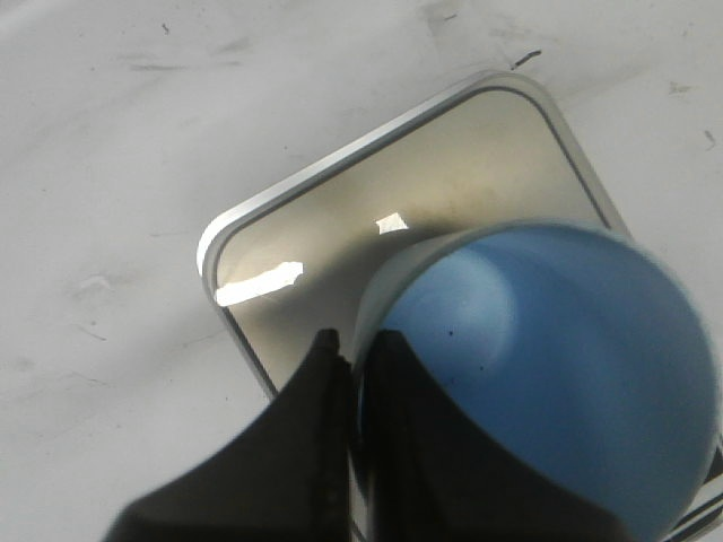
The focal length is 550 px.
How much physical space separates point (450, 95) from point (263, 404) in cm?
14.3

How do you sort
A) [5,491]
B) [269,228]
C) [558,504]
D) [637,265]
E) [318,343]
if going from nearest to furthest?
[558,504] < [318,343] < [637,265] < [269,228] < [5,491]

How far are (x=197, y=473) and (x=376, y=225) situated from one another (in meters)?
0.132

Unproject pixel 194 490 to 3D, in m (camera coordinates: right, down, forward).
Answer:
(-0.019, 0.027, 0.063)

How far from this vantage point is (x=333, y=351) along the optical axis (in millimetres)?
114

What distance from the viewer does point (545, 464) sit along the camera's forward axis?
15.4cm

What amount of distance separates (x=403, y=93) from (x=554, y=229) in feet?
0.336

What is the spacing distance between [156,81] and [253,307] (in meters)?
0.105

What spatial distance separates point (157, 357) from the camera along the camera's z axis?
0.227 metres

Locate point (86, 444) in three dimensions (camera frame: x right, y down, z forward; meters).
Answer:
(-0.111, 0.080, 0.225)

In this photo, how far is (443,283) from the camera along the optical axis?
19.4 cm

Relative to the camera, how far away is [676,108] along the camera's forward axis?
241 mm

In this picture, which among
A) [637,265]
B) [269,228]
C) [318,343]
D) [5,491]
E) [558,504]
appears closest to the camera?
[558,504]

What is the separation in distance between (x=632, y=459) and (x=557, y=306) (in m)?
0.049

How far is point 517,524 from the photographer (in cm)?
5.8

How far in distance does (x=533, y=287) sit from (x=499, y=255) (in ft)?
0.049

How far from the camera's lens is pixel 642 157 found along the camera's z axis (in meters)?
0.239

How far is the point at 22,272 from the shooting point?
8.77 inches

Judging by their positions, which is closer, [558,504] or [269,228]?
[558,504]

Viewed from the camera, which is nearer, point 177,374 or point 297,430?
point 297,430

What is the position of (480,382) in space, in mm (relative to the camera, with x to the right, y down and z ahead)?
(41, 47, 192)

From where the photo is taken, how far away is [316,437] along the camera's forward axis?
0.077m

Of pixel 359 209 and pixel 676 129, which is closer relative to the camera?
pixel 359 209
